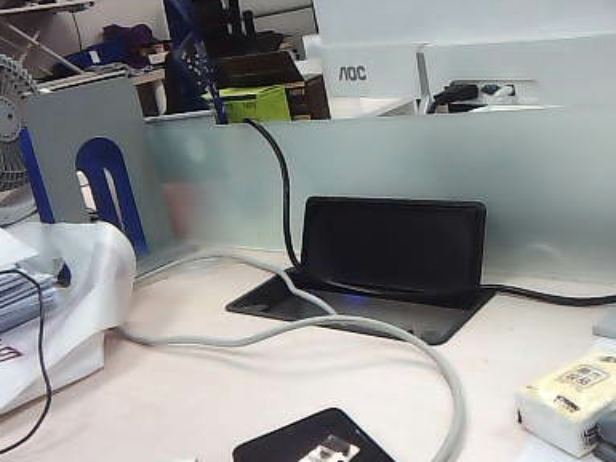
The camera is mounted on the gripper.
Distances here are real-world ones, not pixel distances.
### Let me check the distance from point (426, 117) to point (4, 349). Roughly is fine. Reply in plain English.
453 mm

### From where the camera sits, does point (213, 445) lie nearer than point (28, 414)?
yes

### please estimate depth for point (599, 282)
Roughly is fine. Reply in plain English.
Roughly 651 mm from the viewpoint.

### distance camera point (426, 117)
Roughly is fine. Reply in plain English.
It's about 703 mm away.

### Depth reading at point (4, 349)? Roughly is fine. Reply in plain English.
Point (4, 349) sits about 706 mm away.

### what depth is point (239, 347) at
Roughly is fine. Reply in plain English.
Roughly 682 mm.

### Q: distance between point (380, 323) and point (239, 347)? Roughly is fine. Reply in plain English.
Best guess: 144 mm.

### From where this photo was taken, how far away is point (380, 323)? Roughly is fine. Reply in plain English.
I'd say 615 mm.

